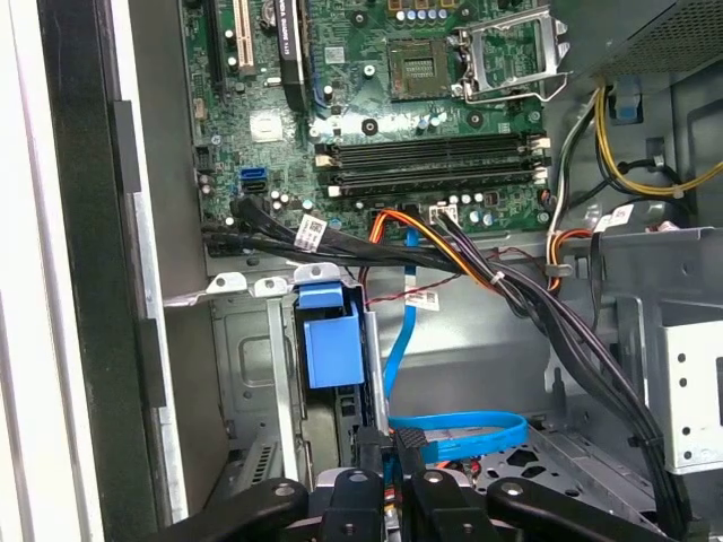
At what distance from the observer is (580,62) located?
282 mm

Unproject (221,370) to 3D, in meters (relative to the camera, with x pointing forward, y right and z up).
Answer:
(0.323, -0.099, -0.068)

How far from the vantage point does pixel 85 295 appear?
15.0 cm

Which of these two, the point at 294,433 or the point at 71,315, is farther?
the point at 294,433

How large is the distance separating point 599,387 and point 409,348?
14.5 centimetres

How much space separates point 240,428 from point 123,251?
0.210 meters

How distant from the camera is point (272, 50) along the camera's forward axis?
0.994ft

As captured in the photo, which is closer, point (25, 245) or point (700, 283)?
point (25, 245)

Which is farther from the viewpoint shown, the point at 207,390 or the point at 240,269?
the point at 240,269

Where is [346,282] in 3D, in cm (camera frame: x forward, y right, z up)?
(17.6, -0.5, -0.3)

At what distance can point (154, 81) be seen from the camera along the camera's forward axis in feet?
0.741

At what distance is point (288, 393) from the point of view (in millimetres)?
176

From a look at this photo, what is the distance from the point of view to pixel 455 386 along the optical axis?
34.0cm

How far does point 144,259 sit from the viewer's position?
157mm

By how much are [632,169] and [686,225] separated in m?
0.056

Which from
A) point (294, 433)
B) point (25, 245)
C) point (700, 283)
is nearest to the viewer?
point (25, 245)

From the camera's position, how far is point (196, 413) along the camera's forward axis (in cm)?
24.7

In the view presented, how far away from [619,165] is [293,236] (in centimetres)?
25.7

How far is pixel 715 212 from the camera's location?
12.06 inches

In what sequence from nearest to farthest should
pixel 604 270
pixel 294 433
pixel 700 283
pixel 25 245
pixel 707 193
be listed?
pixel 25 245 < pixel 294 433 < pixel 700 283 < pixel 604 270 < pixel 707 193

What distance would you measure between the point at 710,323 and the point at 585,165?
0.187m

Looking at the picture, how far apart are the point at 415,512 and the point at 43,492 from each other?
127 millimetres

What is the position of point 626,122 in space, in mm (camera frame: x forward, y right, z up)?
(336, 202, 116)
